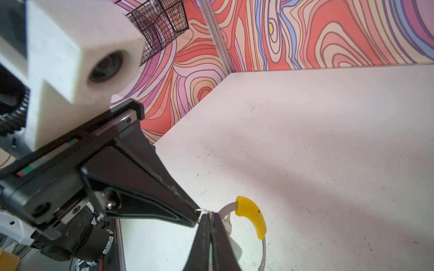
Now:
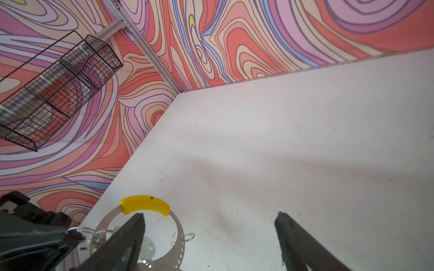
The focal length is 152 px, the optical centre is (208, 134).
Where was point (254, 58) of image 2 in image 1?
[345, 41]
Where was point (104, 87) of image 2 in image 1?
[164, 49]
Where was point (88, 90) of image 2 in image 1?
[150, 49]
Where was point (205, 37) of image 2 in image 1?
[285, 9]
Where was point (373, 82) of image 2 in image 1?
out of view
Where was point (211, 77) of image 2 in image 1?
[276, 59]
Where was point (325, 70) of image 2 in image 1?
out of view
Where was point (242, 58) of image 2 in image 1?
[327, 39]
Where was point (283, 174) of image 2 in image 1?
[386, 186]
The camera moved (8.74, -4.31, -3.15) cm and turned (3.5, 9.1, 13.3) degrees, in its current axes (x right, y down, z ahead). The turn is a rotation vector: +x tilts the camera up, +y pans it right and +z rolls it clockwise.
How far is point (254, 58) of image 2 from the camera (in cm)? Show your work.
In image 1: (345, 41)
Lens distortion: small, but non-square pixels can throw off triangulation
Estimated depth ≈ 51.3 cm
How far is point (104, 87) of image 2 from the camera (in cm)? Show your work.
In image 1: (164, 49)
Lens distortion: small, but non-square pixels can throw off triangulation
Estimated depth ≈ 63.9 cm
